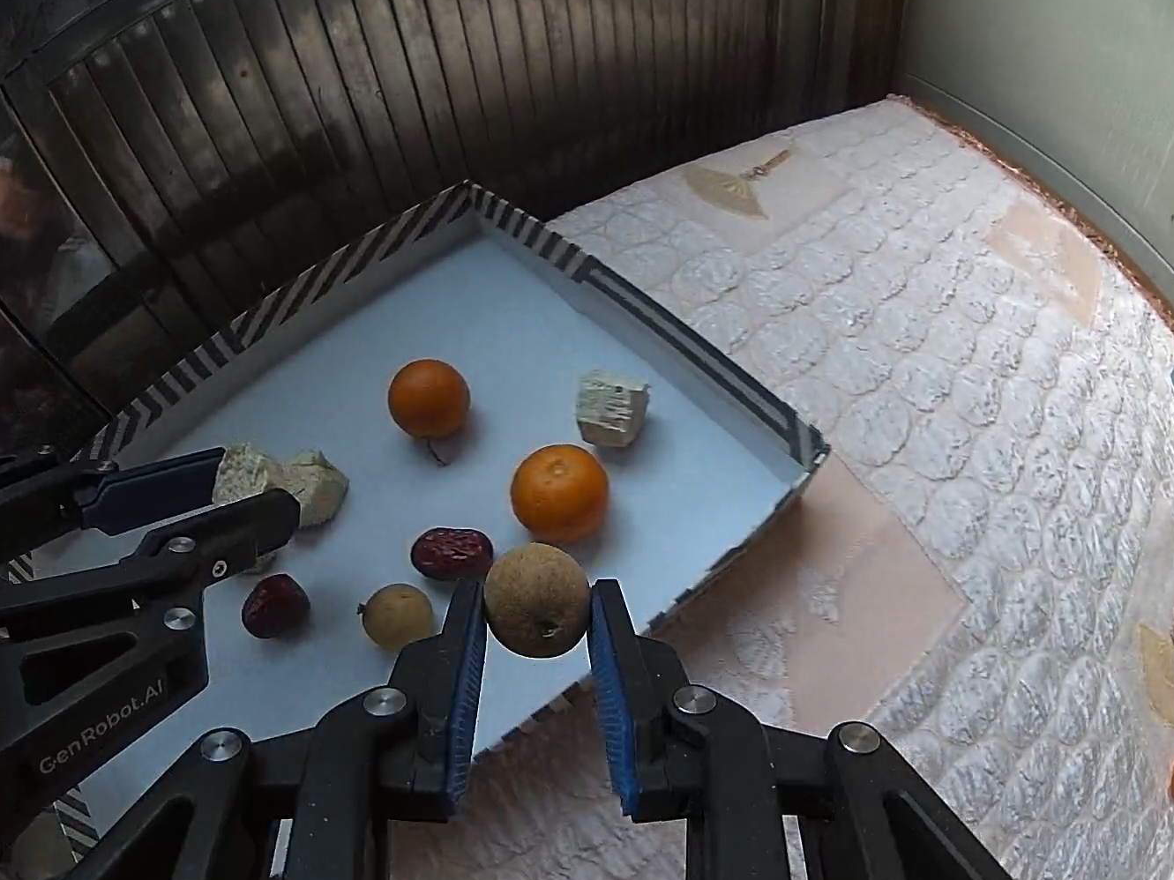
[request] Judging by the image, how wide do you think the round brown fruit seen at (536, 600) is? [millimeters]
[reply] 23 millimeters
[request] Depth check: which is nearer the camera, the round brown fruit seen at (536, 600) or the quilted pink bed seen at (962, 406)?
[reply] The round brown fruit
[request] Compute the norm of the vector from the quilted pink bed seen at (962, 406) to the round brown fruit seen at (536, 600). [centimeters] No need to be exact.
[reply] 23 centimeters
